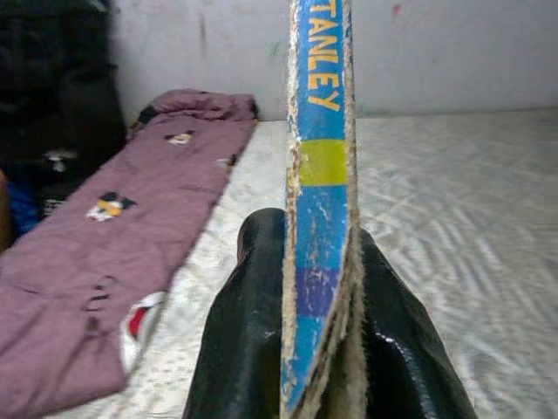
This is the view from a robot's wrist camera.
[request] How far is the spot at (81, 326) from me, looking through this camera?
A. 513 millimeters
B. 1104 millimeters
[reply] A
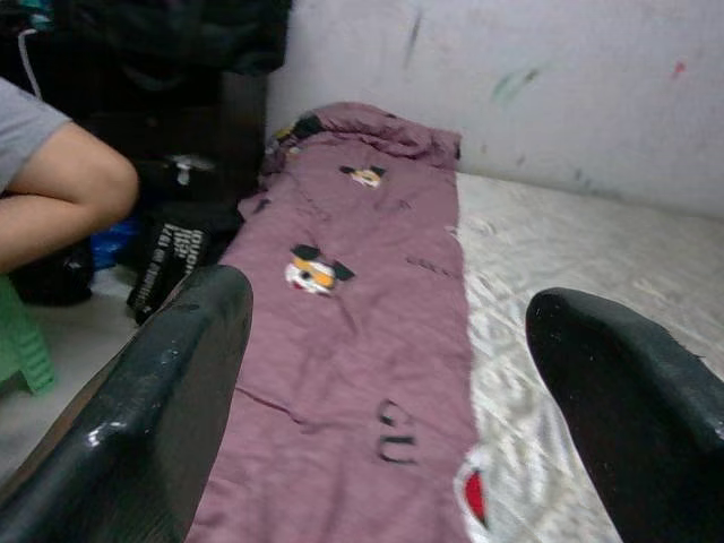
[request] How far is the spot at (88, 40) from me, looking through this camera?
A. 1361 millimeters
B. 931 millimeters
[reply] B
